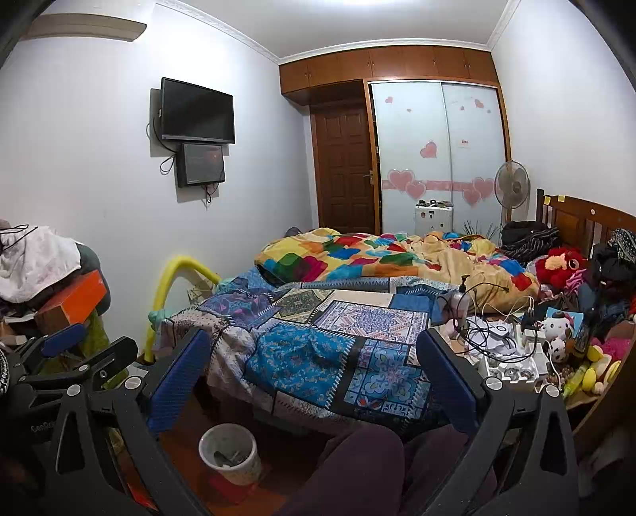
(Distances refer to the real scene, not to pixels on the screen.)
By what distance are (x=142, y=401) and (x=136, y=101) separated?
1.58 meters

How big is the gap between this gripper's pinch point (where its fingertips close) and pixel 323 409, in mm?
499

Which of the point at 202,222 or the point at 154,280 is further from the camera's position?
the point at 202,222

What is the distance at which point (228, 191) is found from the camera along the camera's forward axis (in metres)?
1.80

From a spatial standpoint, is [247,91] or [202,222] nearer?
[202,222]

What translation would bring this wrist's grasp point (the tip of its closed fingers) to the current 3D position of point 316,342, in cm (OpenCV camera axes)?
(1.3, 17.2, 48.5)

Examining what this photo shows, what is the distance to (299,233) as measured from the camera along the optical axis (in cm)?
268.7

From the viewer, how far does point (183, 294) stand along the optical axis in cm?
143.1

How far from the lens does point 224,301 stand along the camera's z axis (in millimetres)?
814

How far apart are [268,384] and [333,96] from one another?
3.12 meters

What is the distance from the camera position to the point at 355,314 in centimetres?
72.2

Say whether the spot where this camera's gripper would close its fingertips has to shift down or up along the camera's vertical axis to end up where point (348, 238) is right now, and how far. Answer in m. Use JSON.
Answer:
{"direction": "up", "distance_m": 0.185}

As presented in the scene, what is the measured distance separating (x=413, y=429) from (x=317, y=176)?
318.7 centimetres

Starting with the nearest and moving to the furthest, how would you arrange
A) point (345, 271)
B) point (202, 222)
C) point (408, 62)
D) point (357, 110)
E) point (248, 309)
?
point (248, 309), point (345, 271), point (202, 222), point (408, 62), point (357, 110)

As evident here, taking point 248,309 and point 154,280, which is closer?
point 248,309

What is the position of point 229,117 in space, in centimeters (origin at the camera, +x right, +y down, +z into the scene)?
(-61.8, -110.5, 156.3)

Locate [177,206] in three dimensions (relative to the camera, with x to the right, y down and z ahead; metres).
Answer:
(-0.833, -0.349, 1.354)

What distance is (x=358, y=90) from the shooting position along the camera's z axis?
2.32 meters

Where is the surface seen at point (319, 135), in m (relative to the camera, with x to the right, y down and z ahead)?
(0.119, -1.712, 3.007)

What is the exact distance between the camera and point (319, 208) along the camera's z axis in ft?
11.00

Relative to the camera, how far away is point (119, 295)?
98.6 centimetres

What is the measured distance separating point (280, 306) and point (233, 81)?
77.50 inches

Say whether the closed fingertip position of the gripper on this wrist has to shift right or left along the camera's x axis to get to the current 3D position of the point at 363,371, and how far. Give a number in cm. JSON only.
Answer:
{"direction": "right", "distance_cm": 12.7}

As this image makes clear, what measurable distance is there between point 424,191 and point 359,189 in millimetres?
1003

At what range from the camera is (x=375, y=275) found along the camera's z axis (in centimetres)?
94.5

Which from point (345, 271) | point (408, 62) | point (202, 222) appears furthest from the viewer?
point (408, 62)

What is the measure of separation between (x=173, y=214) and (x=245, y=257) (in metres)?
0.83
